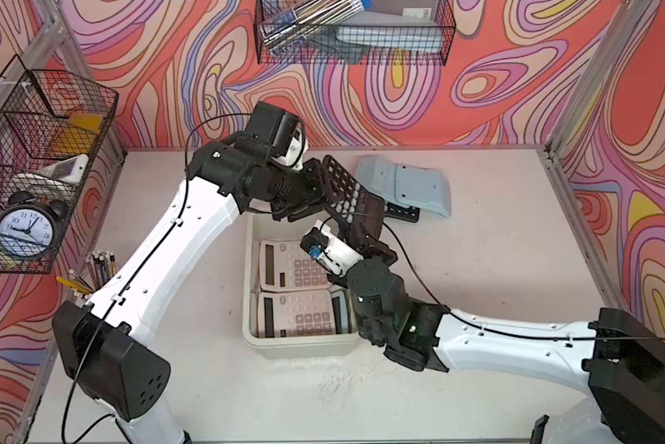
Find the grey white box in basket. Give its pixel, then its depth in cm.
(392, 20), 89.9 cm
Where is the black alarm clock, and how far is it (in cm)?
(28, 229), 68.7 cm
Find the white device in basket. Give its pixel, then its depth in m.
(71, 169), 0.741 m
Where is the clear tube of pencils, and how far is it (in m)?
(335, 4), 0.799 m
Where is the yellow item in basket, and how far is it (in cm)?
(76, 137), 79.6 cm
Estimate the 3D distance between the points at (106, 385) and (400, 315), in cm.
35.8
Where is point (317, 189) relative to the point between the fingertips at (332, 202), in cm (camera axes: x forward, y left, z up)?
-10.3, 2.6, 2.1
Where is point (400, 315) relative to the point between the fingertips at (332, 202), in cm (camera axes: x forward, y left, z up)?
-15.2, -8.4, -14.6
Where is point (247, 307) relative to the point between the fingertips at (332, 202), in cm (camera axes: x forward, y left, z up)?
2.5, 14.6, -18.0
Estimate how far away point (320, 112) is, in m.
1.186
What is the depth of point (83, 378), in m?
0.473
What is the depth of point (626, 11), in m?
0.946
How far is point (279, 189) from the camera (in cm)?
62.6
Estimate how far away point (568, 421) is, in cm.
58.9
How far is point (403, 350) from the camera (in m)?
0.597
